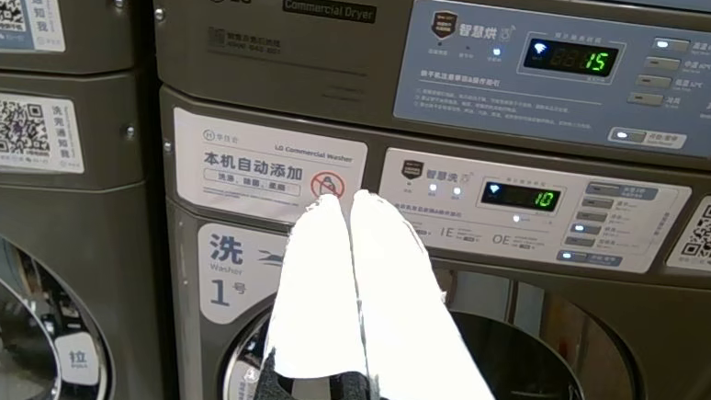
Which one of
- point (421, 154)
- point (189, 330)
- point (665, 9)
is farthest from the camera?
point (189, 330)

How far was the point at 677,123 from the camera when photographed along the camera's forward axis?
0.540 meters

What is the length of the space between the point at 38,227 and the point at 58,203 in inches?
1.83

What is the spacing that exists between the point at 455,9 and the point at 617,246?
0.296 m

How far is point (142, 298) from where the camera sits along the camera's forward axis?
755 mm

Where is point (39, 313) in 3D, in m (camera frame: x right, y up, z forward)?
(-0.415, -0.147, 0.738)

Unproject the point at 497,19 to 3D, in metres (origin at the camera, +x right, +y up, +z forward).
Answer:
(0.110, 0.141, 0.493)

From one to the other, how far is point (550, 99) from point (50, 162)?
0.499 m

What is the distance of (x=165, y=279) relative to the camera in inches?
30.19

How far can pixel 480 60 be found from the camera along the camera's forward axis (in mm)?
511

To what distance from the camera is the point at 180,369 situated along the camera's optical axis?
813mm

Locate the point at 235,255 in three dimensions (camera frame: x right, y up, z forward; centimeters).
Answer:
(-13.4, -6.1, 65.1)

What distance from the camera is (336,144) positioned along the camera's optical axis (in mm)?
565

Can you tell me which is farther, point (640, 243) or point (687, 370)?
point (687, 370)

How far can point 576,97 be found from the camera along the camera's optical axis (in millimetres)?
526

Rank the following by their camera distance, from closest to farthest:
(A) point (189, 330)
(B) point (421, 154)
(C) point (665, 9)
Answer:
(C) point (665, 9) < (B) point (421, 154) < (A) point (189, 330)

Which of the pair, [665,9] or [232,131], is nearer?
[665,9]

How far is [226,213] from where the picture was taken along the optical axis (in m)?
0.621

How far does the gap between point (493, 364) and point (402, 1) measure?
1.510 ft

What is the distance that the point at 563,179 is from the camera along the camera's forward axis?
57.3 cm

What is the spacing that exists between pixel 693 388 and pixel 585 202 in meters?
0.357

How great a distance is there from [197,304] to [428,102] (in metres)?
0.370

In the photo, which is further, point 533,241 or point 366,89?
point 533,241
